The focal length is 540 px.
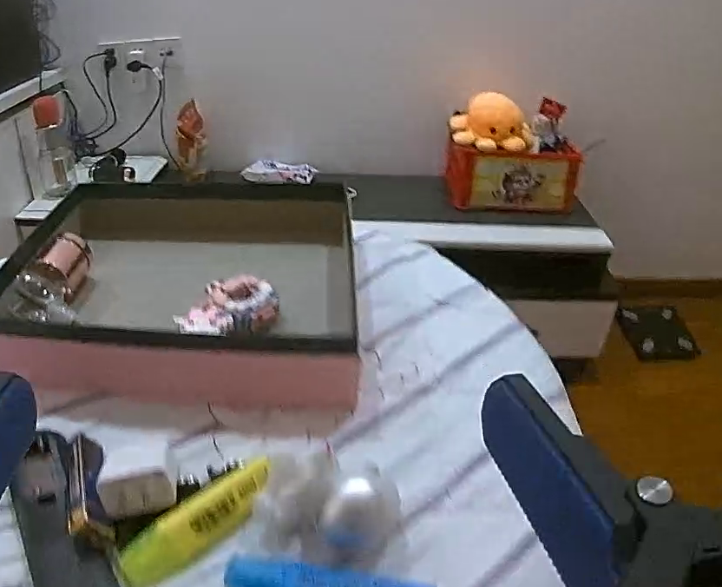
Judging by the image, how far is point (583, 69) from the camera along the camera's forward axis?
4.348ft

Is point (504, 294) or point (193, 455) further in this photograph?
point (504, 294)

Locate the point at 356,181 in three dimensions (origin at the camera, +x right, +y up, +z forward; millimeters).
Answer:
(-10, 301, 1426)

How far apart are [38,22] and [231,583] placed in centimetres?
156.9

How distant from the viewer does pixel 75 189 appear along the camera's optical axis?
48.0 centimetres

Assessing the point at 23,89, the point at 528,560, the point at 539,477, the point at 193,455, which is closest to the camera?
the point at 539,477

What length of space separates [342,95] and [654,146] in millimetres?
984

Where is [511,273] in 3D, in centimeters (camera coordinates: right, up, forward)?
(36.2, 4.1, 125.0)

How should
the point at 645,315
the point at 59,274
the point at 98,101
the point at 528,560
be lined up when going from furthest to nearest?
the point at 645,315 > the point at 98,101 > the point at 59,274 > the point at 528,560

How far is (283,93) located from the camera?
135.2cm

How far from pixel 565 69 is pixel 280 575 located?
1.46 metres

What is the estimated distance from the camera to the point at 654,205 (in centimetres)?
155.2

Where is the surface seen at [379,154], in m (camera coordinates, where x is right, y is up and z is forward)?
(0.057, 0.380, 1.458)

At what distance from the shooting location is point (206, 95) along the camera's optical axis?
1.35 metres

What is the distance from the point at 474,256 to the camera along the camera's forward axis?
121.3 cm

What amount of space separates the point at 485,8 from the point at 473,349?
1.16 m

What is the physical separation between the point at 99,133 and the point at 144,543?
1.45 meters

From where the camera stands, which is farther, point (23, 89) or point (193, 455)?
point (23, 89)

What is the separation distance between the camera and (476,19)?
125.3 centimetres

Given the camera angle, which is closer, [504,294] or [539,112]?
[504,294]

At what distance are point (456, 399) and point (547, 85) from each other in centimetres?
126.5

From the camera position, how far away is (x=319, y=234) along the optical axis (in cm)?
52.4

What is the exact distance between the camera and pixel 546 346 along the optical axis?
52.51 inches
